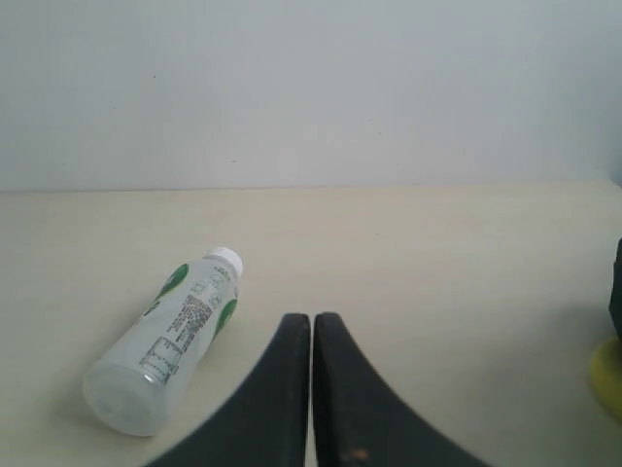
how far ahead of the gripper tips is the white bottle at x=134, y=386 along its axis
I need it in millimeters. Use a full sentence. In the gripper's forward direction, the gap from the tips to the white bottle at x=134, y=386 measures 148 mm.
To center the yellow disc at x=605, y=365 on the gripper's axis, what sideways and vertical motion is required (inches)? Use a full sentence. The in-plane displacement from the gripper axis to the yellow disc at x=605, y=365 amounts to 8.7 in to the right and 6.2 in down.
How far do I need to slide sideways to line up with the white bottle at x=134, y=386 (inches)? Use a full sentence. The horizontal offset in the image from the tool tip to the white bottle at x=134, y=386 is 4.3 in to the left.
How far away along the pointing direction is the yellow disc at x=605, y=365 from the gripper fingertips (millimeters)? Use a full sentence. Counting only the direction the gripper points, the yellow disc at x=605, y=365 is ahead of the jaw tips by 194 mm.
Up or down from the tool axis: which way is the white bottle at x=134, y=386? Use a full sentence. To aim directly at the white bottle at x=134, y=386, the end effector must shift, in its own frame, down.
